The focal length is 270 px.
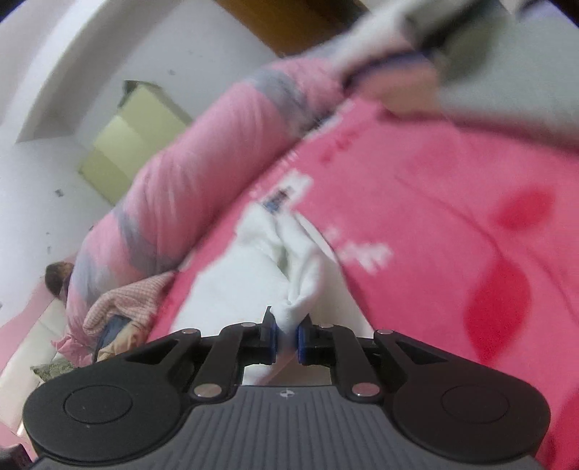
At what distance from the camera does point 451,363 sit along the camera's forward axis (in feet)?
0.201

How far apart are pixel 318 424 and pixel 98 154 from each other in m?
2.833

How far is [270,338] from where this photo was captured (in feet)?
0.326

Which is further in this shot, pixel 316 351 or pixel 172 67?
pixel 172 67

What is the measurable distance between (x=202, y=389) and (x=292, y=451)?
2.7 cm

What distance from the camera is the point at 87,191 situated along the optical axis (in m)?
1.886

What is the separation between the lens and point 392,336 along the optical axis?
0.085 metres

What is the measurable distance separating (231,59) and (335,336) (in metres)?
2.806

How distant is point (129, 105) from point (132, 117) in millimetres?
133

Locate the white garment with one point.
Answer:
(253, 274)

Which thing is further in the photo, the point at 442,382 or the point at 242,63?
the point at 242,63

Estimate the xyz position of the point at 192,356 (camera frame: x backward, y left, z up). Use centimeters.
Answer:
(-7.8, 3.0, -3.4)

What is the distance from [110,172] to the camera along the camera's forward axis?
208.2cm

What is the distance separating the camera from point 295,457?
38mm

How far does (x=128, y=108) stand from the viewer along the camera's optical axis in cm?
190.3

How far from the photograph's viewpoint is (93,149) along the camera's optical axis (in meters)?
1.994

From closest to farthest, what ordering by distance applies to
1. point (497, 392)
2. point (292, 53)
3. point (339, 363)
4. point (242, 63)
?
1. point (497, 392)
2. point (339, 363)
3. point (292, 53)
4. point (242, 63)

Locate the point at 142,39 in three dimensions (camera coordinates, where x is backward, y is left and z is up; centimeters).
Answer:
(-180.9, 146.8, 211.8)
